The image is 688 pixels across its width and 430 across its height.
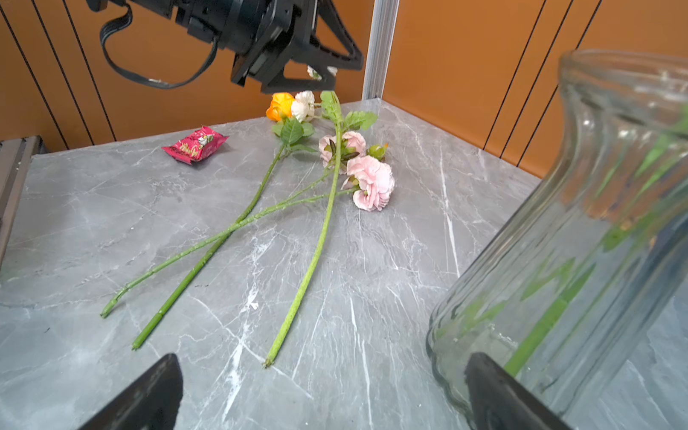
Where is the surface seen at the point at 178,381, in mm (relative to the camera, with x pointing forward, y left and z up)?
(92, 54, -50)

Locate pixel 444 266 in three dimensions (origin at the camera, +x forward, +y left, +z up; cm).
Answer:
(33.3, -11.1, -5.3)

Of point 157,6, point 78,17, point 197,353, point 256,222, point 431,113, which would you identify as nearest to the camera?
point 157,6

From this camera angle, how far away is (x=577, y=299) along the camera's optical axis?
0.150 meters

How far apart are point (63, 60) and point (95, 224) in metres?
0.303

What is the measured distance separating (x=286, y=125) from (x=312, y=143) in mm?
55

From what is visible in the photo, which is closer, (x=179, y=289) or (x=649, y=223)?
(x=649, y=223)

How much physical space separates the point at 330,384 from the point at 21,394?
0.718ft

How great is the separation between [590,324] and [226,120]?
65.1 cm

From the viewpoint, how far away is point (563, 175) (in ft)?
0.469

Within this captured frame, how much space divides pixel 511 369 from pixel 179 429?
0.705ft

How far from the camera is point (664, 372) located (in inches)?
10.78

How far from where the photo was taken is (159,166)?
1.363 feet

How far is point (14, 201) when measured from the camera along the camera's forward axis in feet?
1.071

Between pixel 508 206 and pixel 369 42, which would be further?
pixel 369 42

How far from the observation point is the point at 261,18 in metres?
0.206

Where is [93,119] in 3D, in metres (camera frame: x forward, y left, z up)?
(0.476, 0.449, 0.161)

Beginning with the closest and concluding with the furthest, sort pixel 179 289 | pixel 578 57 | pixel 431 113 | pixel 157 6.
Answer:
pixel 578 57 → pixel 157 6 → pixel 179 289 → pixel 431 113

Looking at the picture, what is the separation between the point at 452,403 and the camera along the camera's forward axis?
222 mm

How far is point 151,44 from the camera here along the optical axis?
1.539ft

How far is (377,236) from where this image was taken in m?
0.357

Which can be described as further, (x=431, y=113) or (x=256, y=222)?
(x=431, y=113)

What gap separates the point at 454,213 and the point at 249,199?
28.2 centimetres
